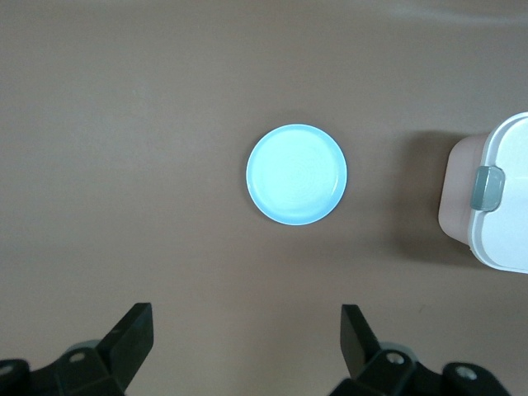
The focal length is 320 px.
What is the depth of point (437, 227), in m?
0.626
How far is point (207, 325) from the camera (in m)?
0.635
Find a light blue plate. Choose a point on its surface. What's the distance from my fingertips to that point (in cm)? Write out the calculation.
Where the fingertips would meet: pixel (246, 322), depth ≈ 16.4 cm
Light blue plate: pixel (295, 172), depth ≈ 60.2 cm
Forward = object depth - fingertip depth = 60.2 - 16.4 = 43.8 cm
Right of the fingertips ≈ 6.5 cm
Down from the fingertips ≈ -11.6 cm
Straight-line distance = √(forward² + right² + down²) = √(43.8² + 6.5² + (-11.6)²) = 45.8 cm
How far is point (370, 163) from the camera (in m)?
0.610
